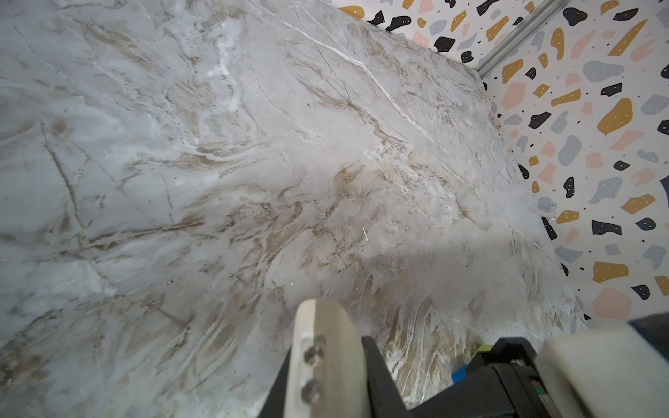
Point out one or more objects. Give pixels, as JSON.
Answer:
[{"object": "blue cube", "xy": [460, 374]}, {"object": "green cube", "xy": [483, 348]}]

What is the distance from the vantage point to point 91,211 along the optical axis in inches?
7.31

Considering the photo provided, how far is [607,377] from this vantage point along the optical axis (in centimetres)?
6.8

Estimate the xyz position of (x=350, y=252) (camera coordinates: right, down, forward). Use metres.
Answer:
(0.023, 0.037, 0.277)

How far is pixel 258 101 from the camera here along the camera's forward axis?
28.9cm

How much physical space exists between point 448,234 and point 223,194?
322 millimetres

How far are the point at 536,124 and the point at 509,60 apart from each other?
182mm

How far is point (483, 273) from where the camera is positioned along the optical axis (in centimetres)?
37.3

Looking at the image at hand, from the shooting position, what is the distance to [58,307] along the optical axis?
16.2 centimetres

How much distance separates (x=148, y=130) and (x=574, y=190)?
0.78 meters

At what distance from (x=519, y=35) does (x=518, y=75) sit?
0.08 metres

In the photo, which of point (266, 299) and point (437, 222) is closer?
point (266, 299)

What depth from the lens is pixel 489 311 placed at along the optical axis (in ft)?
1.15

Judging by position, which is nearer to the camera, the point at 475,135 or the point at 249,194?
the point at 249,194

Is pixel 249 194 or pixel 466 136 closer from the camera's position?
pixel 249 194

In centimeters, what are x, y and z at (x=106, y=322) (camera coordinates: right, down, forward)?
(-16.2, 6.9, 17.0)

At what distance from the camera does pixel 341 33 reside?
0.41 meters

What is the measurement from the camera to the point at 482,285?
1.190 feet
